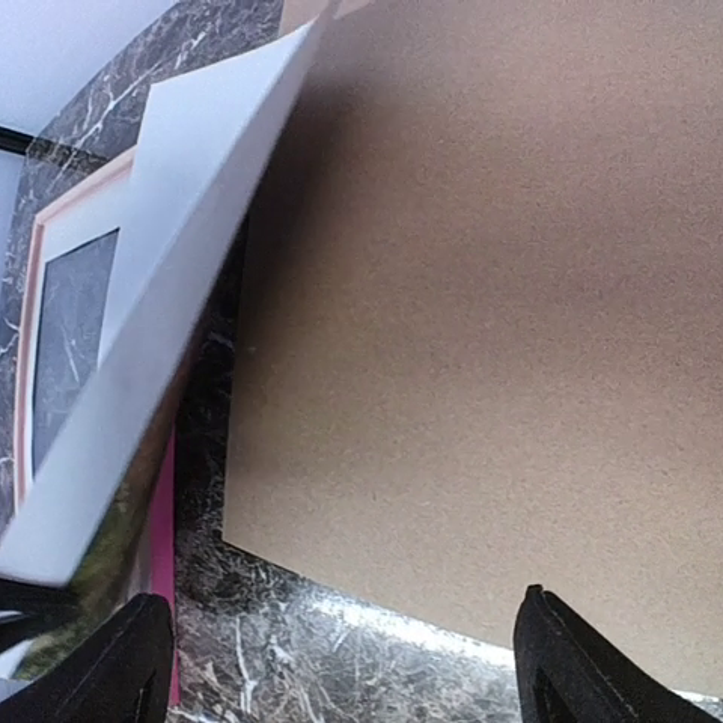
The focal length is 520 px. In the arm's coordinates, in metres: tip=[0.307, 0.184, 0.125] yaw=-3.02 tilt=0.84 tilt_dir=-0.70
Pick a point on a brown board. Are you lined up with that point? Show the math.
Brown board: pixel (538, 335)
Spot straight below the gripper: (524, 528)
Offset right in the image: about 0.008 m
Offset up in the image: about 0.073 m
Image right, in the arm's axes = (cos(yaw), sin(yaw)) = (cos(-3.02), sin(-3.02)) = (-0.993, -0.121)
Image up, in the arm's axes = (-sin(yaw), cos(yaw)) = (0.121, -0.993)
Move = offset right * image right + offset up * image up = 0.008 * (-0.993, -0.121) + 0.073 * (0.121, -0.993) = (0.001, -0.073) m
Goal = tip + move = (0.307, 0.184) + (0.001, -0.073) = (0.308, 0.111) m
Distance to move = sqrt(0.001^2 + (-0.073)^2) = 0.073 m
Lined up (within 0.02 m)? 0.073 >= 0.02, so no
